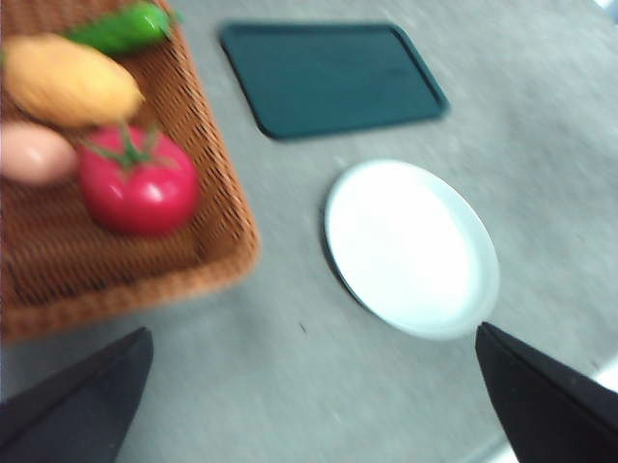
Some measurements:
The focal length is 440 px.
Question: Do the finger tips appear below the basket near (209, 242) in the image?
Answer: Yes.

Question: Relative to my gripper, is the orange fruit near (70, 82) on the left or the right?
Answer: Left.

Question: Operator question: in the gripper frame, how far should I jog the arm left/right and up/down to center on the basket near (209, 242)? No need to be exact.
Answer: 9 centimeters to the left, 6 centimeters down.

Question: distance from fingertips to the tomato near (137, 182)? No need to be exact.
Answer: Roughly 22 centimeters.

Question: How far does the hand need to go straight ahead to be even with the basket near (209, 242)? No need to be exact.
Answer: Roughly 22 centimeters.

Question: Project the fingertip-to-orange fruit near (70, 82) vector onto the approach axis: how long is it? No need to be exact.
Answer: Roughly 24 centimeters.

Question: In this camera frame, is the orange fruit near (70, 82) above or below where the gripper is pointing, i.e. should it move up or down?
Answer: Up.

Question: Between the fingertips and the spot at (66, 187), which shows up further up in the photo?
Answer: The spot at (66, 187).

